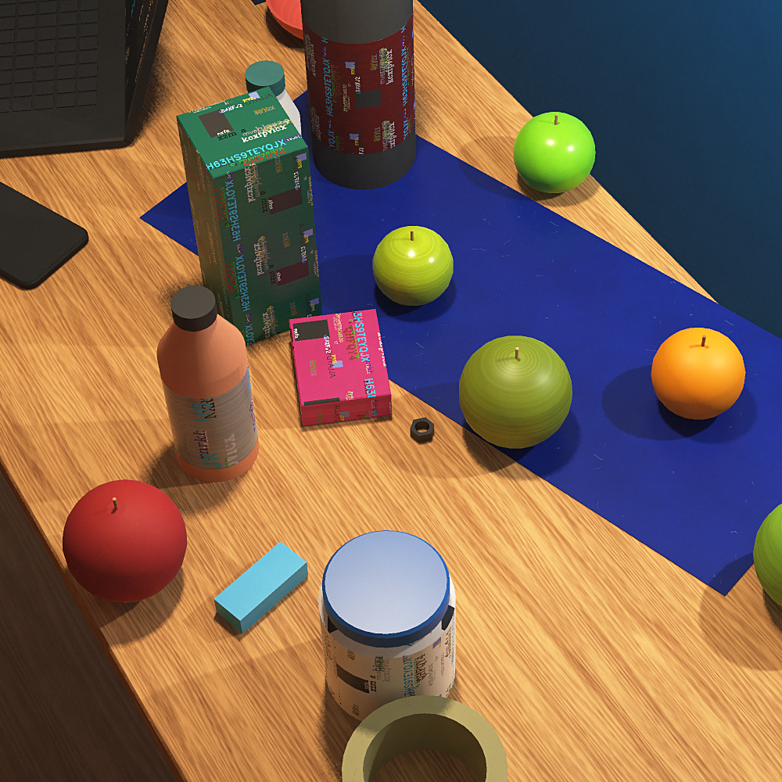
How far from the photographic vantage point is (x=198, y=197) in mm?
1271

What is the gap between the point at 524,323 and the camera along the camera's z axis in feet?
4.426

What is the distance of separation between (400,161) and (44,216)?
299mm

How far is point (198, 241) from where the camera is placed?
4.373 feet

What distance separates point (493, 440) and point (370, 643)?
0.241m

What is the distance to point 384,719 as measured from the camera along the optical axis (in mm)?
1079

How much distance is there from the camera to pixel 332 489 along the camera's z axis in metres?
1.253

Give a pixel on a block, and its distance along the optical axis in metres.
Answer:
[261,587], 1.181 metres

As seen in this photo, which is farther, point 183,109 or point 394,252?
point 183,109

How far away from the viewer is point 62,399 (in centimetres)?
131.3

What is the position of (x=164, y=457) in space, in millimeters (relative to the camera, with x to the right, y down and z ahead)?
(-167, 49, 1276)

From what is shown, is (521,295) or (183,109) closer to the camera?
(521,295)

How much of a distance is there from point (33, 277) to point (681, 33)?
0.839 metres

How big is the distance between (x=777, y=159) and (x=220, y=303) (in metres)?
0.749

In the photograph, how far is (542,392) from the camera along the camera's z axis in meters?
1.219

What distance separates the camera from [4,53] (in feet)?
5.104

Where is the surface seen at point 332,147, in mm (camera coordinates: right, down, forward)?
(-48, -201, 1422)

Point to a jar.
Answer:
(386, 622)

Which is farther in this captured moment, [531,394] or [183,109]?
[183,109]
